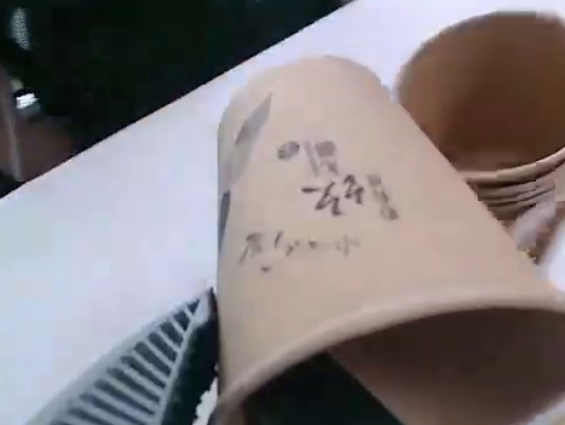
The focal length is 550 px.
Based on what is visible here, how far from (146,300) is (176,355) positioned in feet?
0.930

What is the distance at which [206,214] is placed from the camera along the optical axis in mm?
402

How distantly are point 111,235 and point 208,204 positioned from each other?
78 mm

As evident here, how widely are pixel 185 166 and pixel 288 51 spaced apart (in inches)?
5.05

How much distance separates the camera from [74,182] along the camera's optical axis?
1.423ft

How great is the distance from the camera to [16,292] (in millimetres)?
404

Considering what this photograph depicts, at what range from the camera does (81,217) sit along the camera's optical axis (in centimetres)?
41.9

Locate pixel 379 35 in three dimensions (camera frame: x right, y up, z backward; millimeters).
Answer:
(76, 139, -439)

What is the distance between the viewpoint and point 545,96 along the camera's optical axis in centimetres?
23.1

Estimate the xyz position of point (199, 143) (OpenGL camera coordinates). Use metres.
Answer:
(-0.065, 0.054, -0.427)

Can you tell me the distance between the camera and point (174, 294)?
1.251ft

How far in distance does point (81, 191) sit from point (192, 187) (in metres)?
0.094

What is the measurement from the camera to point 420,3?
0.445 metres

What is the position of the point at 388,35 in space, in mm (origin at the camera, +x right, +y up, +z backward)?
(83, 139, -438)

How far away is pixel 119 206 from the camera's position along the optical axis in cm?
41.8

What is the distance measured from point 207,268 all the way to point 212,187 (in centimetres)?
6.3

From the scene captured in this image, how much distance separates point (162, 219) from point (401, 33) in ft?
0.770

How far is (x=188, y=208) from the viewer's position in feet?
1.332
